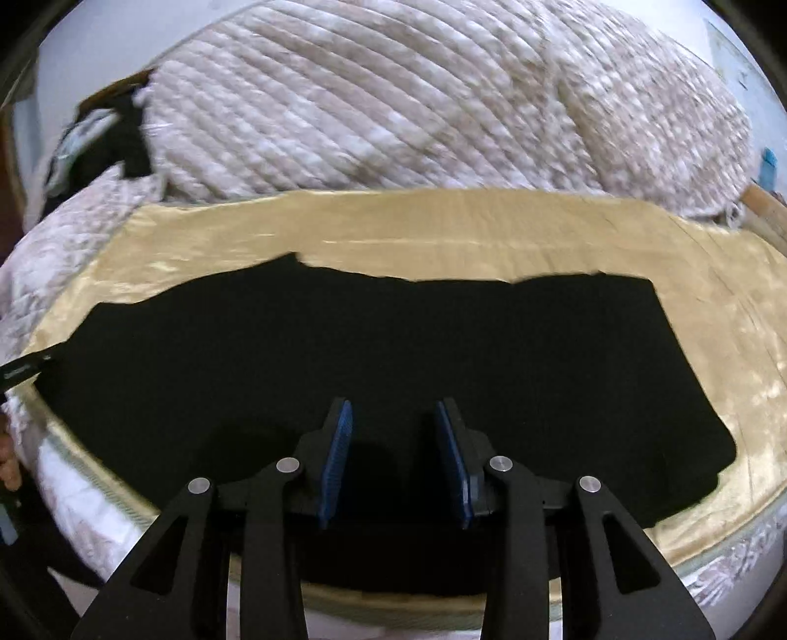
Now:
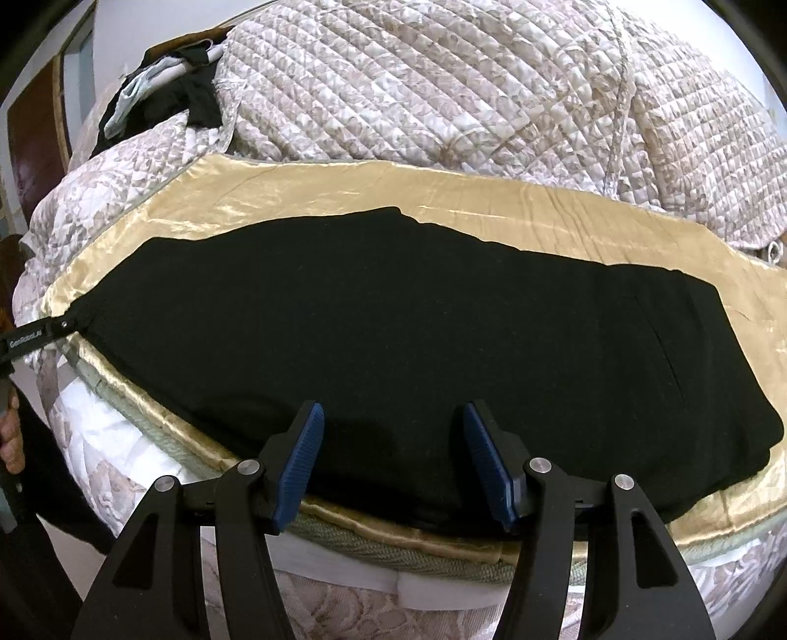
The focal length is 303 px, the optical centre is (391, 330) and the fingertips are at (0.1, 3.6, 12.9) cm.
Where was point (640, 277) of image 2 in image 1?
[553, 290]
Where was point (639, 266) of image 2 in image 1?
[553, 276]
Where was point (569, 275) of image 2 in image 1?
[470, 299]
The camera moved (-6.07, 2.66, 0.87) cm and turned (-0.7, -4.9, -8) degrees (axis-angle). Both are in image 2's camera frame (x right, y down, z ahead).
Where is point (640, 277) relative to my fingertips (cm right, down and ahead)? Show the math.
Match in image 1: (553, 290)
Lens distortion: too large to triangulate
Depth by eye ≈ 16.2 cm
Right of the camera ≈ 18.1 cm
Down from the camera ≈ -3.8 cm
From the fingertips = (right, down, depth) − fingertips = (18.1, -3.8, 16.2) − (0.1, 3.6, 12.9) = (18.0, -7.4, 3.3) cm
If I closed now, would that point be between the fingertips? no
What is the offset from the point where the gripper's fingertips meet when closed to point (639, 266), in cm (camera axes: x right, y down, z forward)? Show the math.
Match in image 1: (553, 276)
Lens distortion: too large to triangulate
Depth by eye ≈ 17.3 cm
Right of the camera ≈ 19.3 cm
Down from the camera ≈ -4.9 cm
From the fingertips = (right, down, depth) − fingertips = (19.3, -4.9, 17.3) − (0.1, 3.6, 12.9) = (19.2, -8.5, 4.4) cm
If I closed now, would that point be between the fingertips? no
